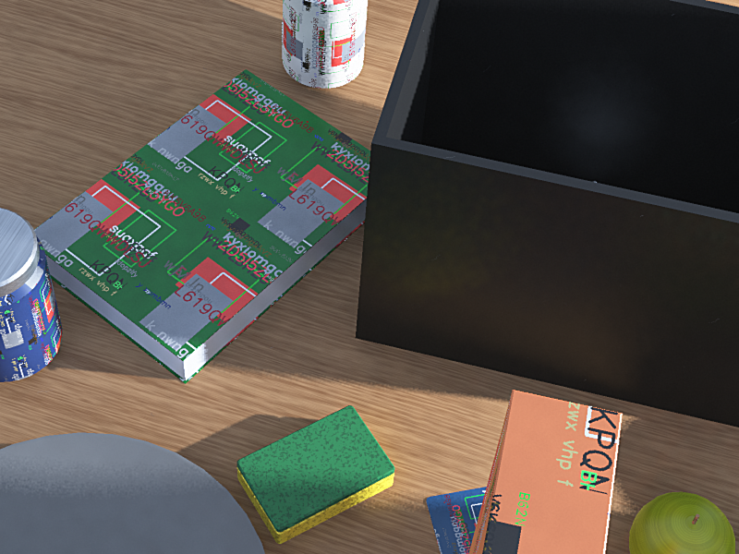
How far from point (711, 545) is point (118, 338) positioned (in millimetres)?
454

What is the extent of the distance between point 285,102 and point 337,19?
0.081 metres

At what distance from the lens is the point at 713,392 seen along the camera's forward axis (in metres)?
0.956

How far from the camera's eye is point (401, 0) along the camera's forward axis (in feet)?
4.079

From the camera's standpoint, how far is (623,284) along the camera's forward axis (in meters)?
0.885

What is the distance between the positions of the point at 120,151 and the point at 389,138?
0.352 m

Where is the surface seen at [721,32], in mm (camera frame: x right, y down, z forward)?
(251, -174, 943)

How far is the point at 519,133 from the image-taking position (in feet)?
3.513

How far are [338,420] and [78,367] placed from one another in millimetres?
202

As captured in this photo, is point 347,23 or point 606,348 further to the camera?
point 347,23

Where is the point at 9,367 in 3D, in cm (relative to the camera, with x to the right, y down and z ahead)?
(-25.9, 6.5, 95.1)

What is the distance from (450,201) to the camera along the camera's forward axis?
86.1 centimetres

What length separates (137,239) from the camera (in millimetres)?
1017

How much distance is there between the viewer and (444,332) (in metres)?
0.978

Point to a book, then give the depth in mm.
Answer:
[210, 222], 1030 mm

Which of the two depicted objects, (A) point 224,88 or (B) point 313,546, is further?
(A) point 224,88

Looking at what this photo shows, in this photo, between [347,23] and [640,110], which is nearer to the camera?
[640,110]

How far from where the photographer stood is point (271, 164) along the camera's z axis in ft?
3.509
